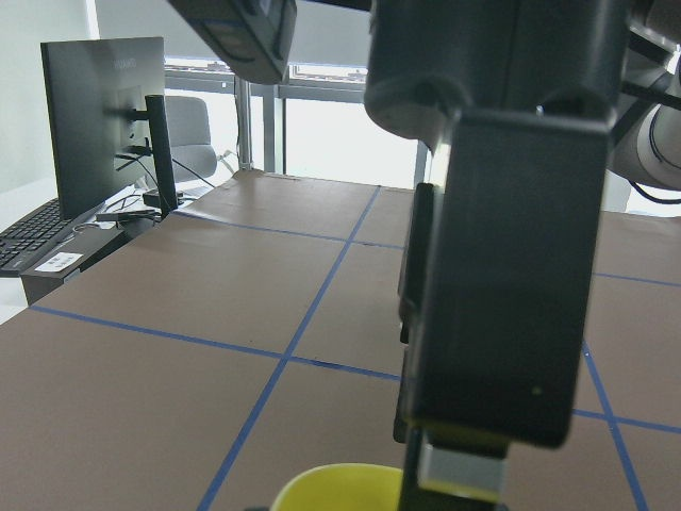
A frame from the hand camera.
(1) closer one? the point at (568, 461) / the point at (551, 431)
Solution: point at (551, 431)
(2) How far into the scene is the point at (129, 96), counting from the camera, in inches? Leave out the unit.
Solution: 43.4
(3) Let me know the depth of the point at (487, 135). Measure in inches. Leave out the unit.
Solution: 3.9
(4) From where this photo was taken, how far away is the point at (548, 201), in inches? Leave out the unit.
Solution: 3.7
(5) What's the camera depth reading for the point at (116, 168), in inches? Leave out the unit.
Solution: 42.9
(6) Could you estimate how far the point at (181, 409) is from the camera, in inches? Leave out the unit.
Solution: 22.0
